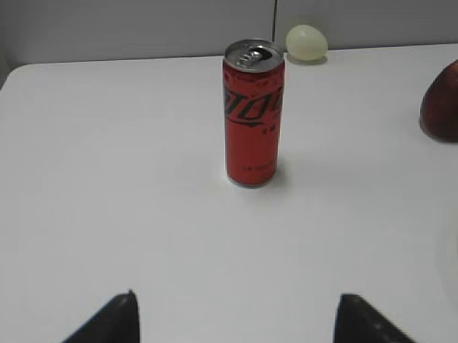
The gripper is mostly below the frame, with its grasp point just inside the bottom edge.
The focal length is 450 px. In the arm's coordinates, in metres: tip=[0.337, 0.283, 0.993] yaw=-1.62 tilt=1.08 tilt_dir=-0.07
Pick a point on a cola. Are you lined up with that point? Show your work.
Cola: pixel (255, 112)
Where the gripper would land if lowered vertically: below the picture
Gap right in the picture ≈ 0.025 m
Gap up in the picture ≈ 0.272 m
Picture right, in the arm's axes = (cos(yaw), sin(yaw)) = (cos(-1.62), sin(-1.62)) = (-0.049, -0.999)
Picture up, in the arm's axes = (-sin(yaw), cos(yaw)) = (0.999, -0.049)
Move = gap right × picture right + gap up × picture up = 0.025 × (-0.049, -0.999) + 0.272 × (0.999, -0.049) = (0.271, -0.038) m
New position = tip + move = (0.337, 0.283) + (0.271, -0.038) = (0.608, 0.245) m
Distance to move = √(0.271² + (-0.038)²) = 0.274 m
Lined up (within 0.02 m)? 0.274 ≥ 0.02, so no
